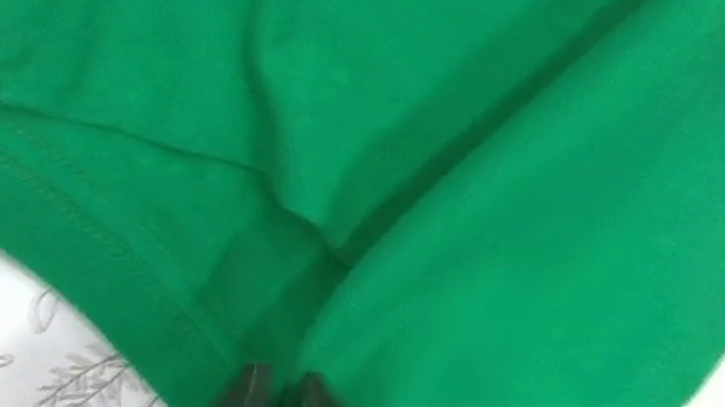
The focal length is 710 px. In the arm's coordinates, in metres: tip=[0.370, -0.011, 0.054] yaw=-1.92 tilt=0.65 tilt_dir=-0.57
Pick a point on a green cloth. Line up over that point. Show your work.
Green cloth: pixel (460, 136)
Where the gripper would land: (259, 334)
Offset right in the image ~ 0.051 m
Offset up in the image ~ 0.050 m
Image right, in the arm's axes = (cos(yaw), sin(yaw)) = (cos(-1.92), sin(-1.92)) = (-0.342, -0.940)
Image up, in the arm's axes = (-sin(yaw), cos(yaw)) = (0.940, -0.342)
Move = offset right * image right + offset up * image up = 0.051 * (-0.342, -0.940) + 0.050 * (0.940, -0.342) = (0.030, -0.065) m
New position = tip + move = (0.370, -0.011) + (0.030, -0.065) = (0.400, -0.076) m
Distance to move = sqrt(0.030**2 + (-0.065)**2) = 0.072 m
Lined up to begin with (within 0.02 m)? 0.072 >= 0.02, so no
